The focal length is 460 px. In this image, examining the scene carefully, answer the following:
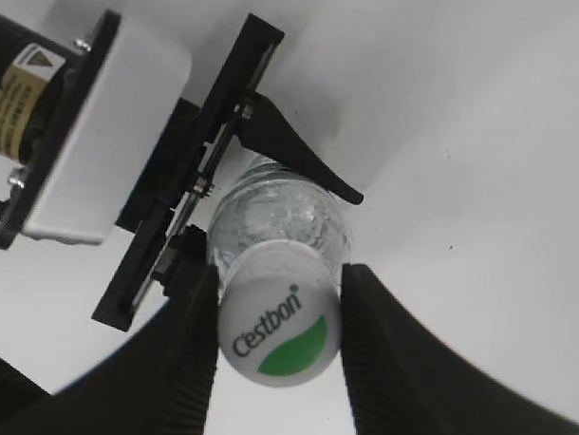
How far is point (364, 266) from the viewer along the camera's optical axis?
0.115 metres

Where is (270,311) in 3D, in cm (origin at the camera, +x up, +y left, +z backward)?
(-2.3, 0.5, -11.7)

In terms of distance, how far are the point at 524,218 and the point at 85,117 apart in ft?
0.908

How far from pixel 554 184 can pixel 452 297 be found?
0.324ft

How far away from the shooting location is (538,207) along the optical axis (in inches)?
12.13

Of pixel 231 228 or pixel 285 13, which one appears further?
pixel 285 13

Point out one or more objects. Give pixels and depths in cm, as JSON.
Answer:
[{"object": "white cap", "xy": [280, 313], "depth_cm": 11.8}]

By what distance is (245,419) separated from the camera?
331 mm

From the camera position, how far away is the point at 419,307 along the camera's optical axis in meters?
0.319

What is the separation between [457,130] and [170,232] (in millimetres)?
191

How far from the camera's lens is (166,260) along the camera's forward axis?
0.239 metres

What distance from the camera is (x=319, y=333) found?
0.390 feet

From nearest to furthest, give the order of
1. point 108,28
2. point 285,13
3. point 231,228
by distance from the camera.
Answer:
point 108,28
point 231,228
point 285,13

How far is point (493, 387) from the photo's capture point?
2.79 inches

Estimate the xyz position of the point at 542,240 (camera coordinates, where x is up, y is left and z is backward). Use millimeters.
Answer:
(-15, -167, -311)

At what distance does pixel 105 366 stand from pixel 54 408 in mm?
12

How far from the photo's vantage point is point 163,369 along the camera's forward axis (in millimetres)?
75

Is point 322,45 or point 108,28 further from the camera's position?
point 322,45
